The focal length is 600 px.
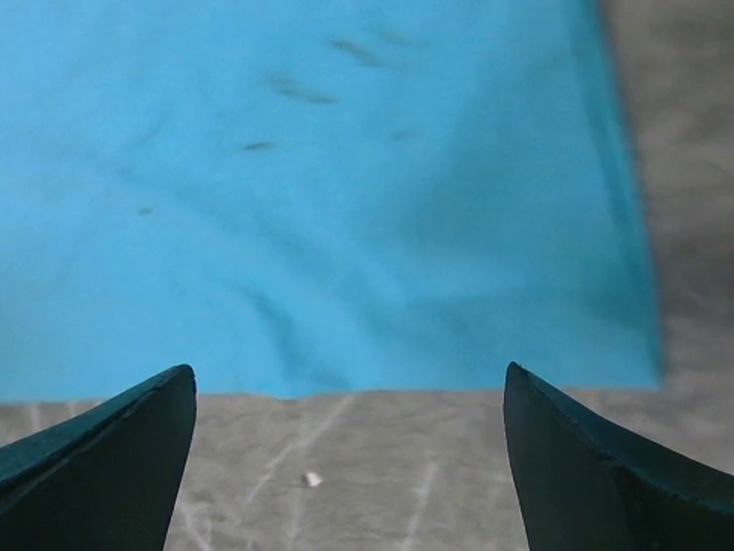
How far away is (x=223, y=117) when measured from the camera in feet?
0.669

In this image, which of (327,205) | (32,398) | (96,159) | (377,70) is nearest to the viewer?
(377,70)

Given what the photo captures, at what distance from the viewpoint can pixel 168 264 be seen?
0.776 ft

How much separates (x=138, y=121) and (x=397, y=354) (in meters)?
0.126

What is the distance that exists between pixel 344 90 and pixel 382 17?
0.023m

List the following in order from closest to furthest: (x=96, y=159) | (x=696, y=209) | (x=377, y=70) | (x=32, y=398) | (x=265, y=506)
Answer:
1. (x=696, y=209)
2. (x=377, y=70)
3. (x=96, y=159)
4. (x=265, y=506)
5. (x=32, y=398)

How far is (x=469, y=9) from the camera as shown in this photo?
162mm

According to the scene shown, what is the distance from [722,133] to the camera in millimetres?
148

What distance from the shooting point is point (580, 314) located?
177 millimetres

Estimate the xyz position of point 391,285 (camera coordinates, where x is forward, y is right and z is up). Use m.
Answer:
(0.200, 0.008, -0.003)

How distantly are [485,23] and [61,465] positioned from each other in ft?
0.473

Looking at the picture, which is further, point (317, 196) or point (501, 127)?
point (317, 196)

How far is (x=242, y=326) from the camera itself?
232 mm

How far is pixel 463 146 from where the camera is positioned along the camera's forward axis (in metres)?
0.175

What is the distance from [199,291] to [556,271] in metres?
0.136

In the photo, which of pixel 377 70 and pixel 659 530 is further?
pixel 377 70

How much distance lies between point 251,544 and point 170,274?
13.6 centimetres

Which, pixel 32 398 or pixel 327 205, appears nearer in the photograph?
pixel 327 205

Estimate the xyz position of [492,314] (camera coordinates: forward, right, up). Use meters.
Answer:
(0.188, 0.040, -0.012)

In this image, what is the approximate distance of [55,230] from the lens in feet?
0.842

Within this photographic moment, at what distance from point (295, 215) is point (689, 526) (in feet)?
0.535

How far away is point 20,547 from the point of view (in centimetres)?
7.4

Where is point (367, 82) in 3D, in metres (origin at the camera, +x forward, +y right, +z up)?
(0.180, 0.000, 0.057)
